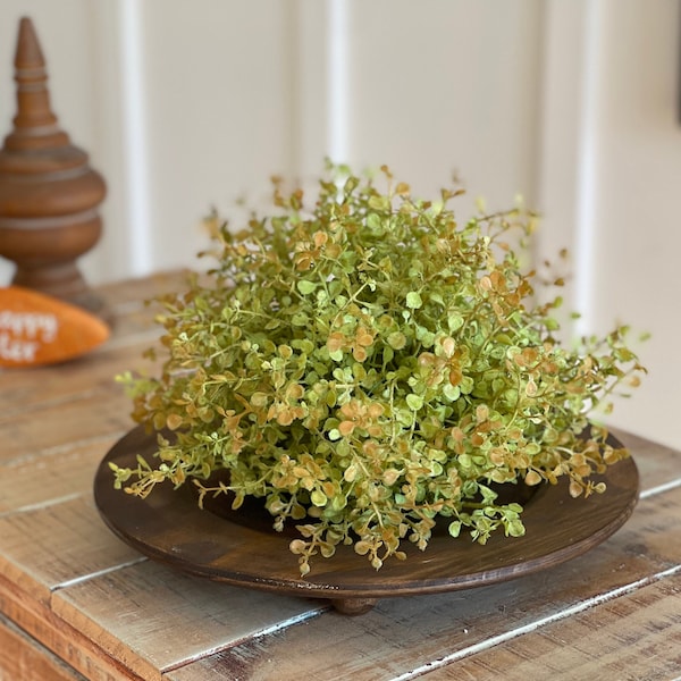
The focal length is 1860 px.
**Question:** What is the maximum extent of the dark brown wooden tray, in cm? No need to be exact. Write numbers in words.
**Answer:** thirty centimetres

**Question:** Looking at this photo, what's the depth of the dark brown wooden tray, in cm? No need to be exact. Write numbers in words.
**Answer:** one hundred seven centimetres

